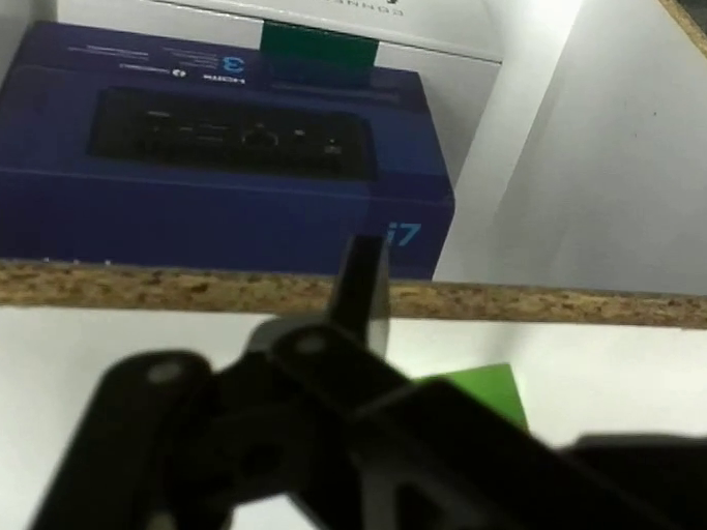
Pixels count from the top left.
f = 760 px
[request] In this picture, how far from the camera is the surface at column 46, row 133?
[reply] 29.5 cm
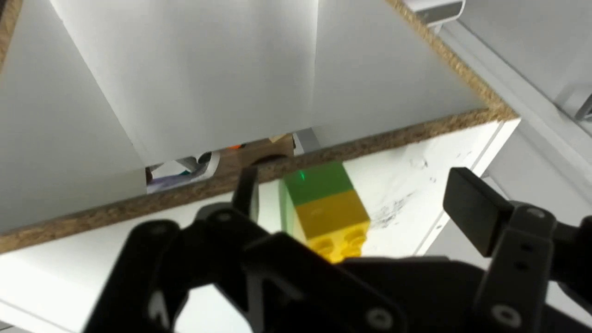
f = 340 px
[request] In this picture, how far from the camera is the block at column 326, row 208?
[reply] 16.4 cm
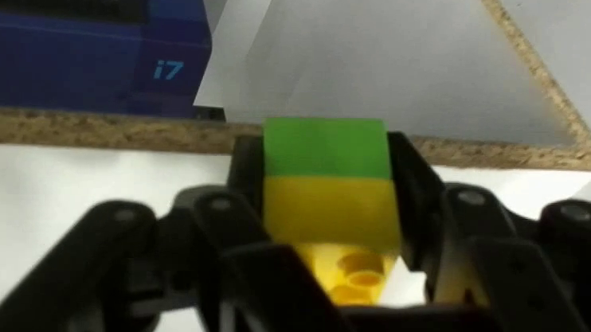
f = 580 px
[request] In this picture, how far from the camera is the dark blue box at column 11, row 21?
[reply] 24.8 cm
